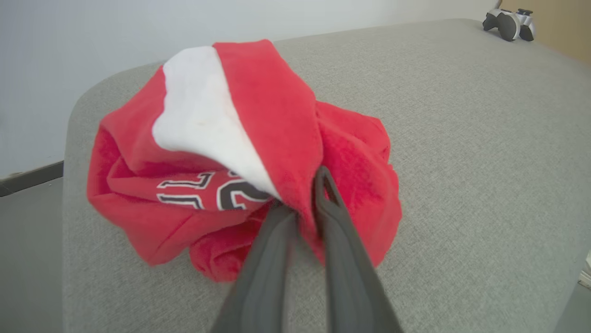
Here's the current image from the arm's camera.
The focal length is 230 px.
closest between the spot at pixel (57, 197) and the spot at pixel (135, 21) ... The spot at pixel (135, 21).
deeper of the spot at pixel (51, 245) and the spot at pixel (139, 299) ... The spot at pixel (51, 245).
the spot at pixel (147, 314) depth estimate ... 5.2 inches.
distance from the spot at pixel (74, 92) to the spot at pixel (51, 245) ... 13.7 inches.
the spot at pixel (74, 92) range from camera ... 18.7 inches.
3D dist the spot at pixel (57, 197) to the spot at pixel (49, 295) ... 9.8 inches.
